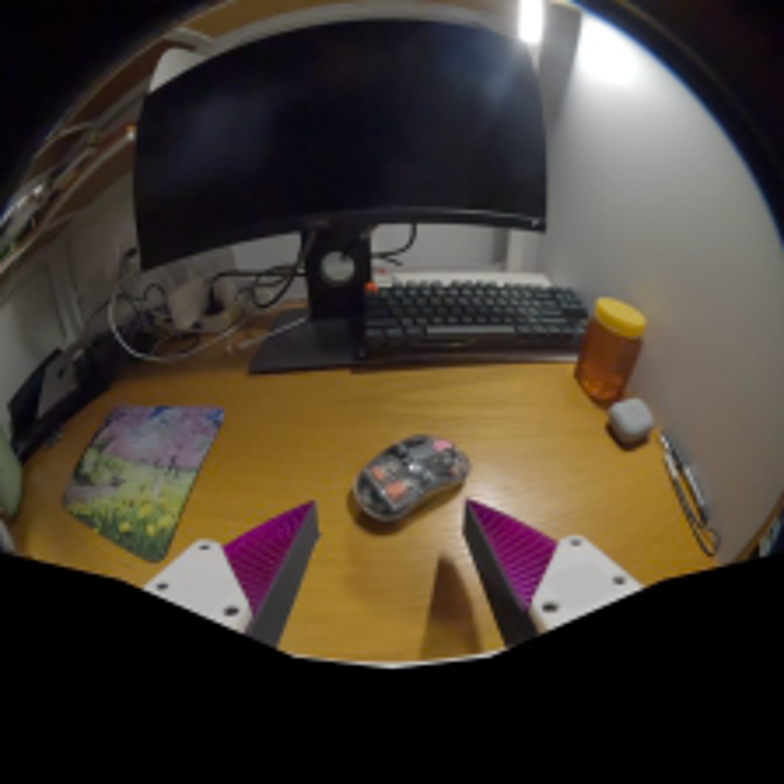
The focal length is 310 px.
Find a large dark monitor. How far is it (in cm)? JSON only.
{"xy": [330, 134], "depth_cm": 24.1}
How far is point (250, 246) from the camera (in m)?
0.550
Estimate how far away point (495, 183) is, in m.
0.282
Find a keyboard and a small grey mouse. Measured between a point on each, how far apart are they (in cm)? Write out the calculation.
Keyboard: pixel (435, 323), depth ≈ 37.7 cm
Small grey mouse: pixel (411, 470), depth ≈ 23.4 cm
Offset in the image plane ≈ 15.2 cm
Depth offset = 37.7 - 23.4 = 14.3 cm
Total distance = sqrt(offset in the image plane^2 + depth offset^2) = sqrt(15.2^2 + 14.3^2) = 20.9 cm
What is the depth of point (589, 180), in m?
0.312
